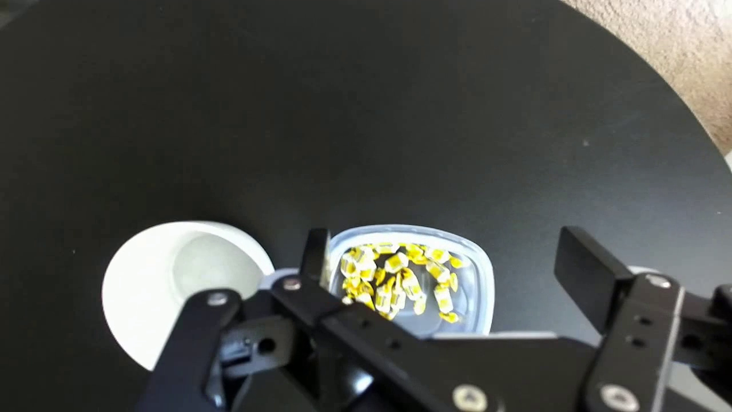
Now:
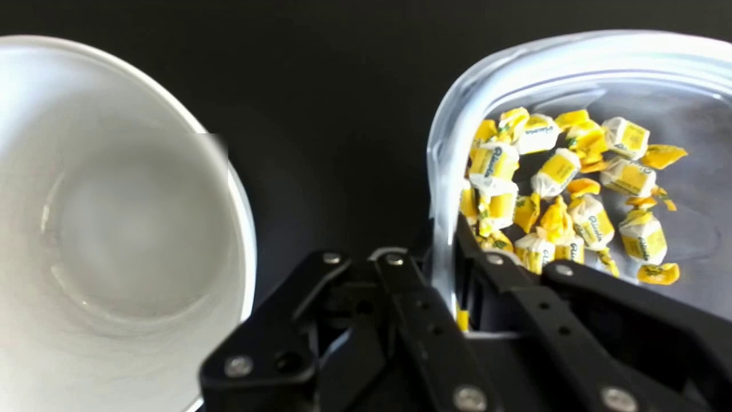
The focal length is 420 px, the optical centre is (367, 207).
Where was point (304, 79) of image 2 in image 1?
[314, 214]
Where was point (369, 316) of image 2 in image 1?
on the gripper
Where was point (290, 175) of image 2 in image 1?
[297, 258]
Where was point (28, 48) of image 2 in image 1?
[203, 227]
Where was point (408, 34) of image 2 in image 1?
[371, 204]
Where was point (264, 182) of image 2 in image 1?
[283, 259]
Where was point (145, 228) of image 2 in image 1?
[219, 272]
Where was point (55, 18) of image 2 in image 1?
[186, 155]
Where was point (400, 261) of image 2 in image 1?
on the gripper
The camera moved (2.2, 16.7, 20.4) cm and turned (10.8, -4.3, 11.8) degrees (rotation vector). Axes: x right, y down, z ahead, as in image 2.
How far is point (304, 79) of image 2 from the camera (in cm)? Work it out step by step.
Same point in image 1: (314, 214)
Lens distortion: small
Corrected for the turn = (314, 214) rotated by (-10.8, 4.3, -11.8) degrees = (356, 301)
Parallax in y = 301 - 79 = 222 px
Pixels from centre = 301 - 207 = 94 px
Depth = (focal length · move down - pixels from centre · move ahead) / parallax = (420 · 16.7 - 94 · 20.4) / 222 = (7014 - 1917.6) / 222 = 5096.4 / 222 = 23.0 cm
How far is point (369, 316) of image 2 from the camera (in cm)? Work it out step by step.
Same point in image 1: it moves with the camera, so can't triangulate
Estimated depth ≈ 11.7 cm
